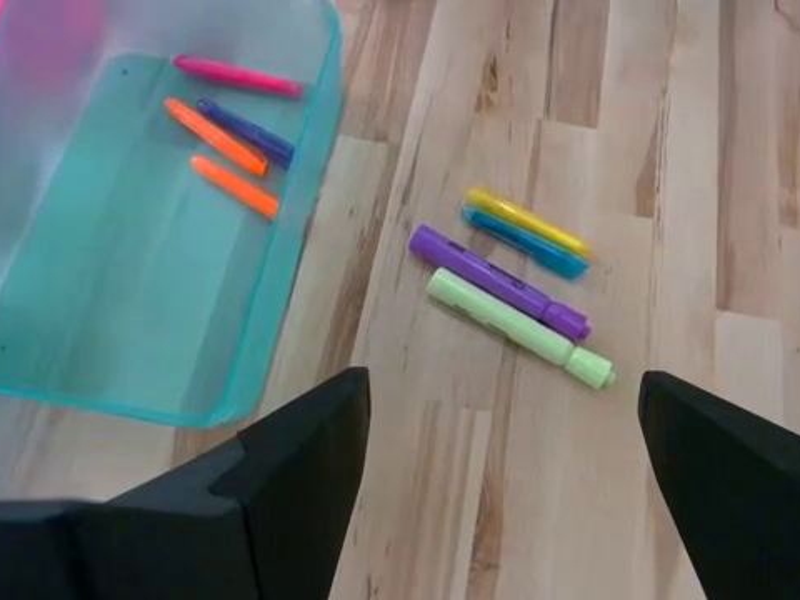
Does the purple marker near (442, 252) lie closer than 30 cm to the tips of the claw?
1: No 2: Yes
2
Describe the move, relative to the hand, that would put the fingertips at the yellow marker near (484, 199). Roughly is fine.
left: 0 cm, up: 0 cm, forward: 25 cm
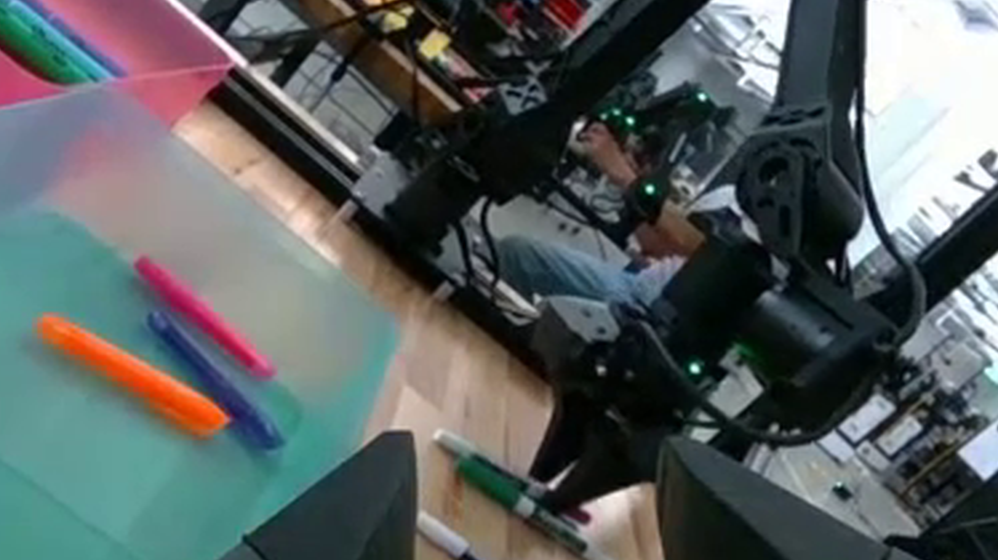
Does the orange marker near (182, 404) lie closer than 50 cm to the tips of the claw?
1: Yes 2: No
1
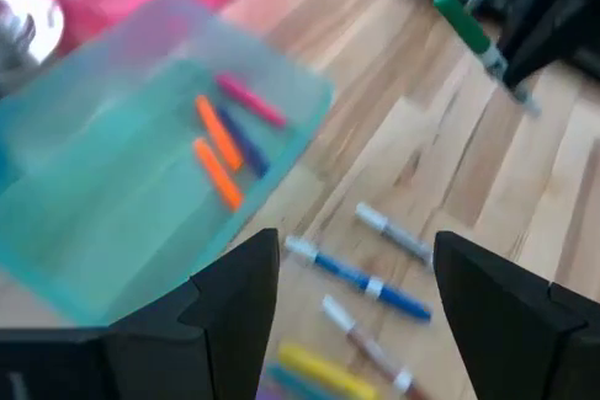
Does the green marker near (450, 6) lie closer than 7 cm to the tips of the claw?
1: Yes 2: No
2
